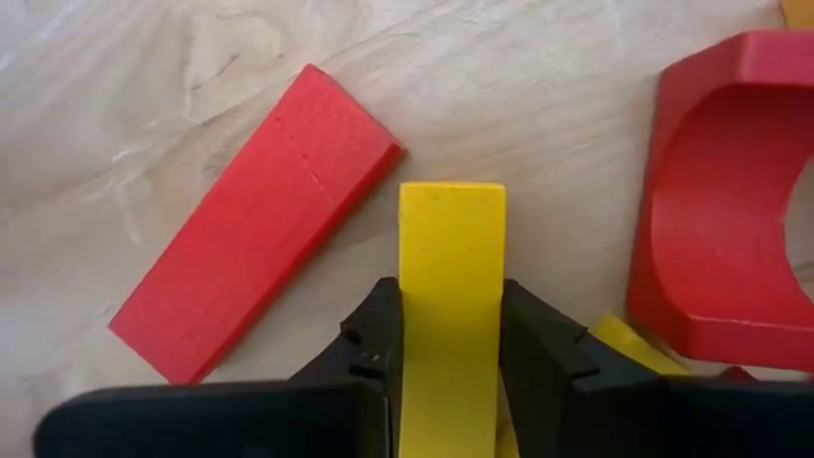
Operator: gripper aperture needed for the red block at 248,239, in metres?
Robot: 0.029 metres.
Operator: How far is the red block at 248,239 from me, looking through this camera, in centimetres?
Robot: 10.1 centimetres.
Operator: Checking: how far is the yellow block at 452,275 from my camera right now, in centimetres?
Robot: 9.0 centimetres.
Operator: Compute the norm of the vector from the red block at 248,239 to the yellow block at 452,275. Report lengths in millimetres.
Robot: 51 millimetres.
